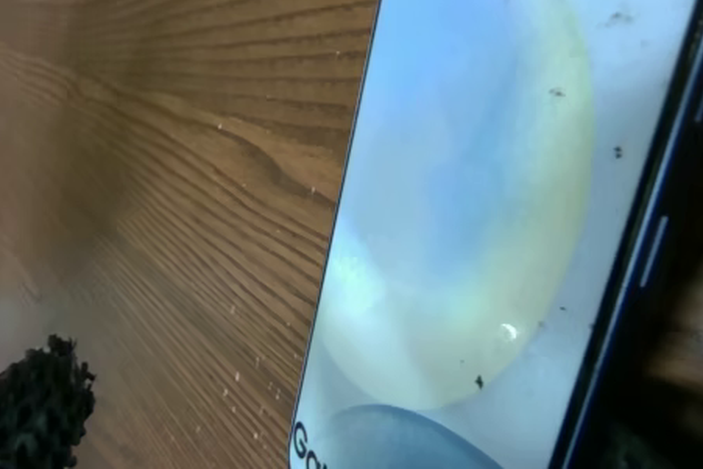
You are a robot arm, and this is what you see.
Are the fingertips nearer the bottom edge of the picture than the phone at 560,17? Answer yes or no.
yes
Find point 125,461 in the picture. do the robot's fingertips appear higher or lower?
higher
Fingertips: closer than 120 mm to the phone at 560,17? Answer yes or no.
yes
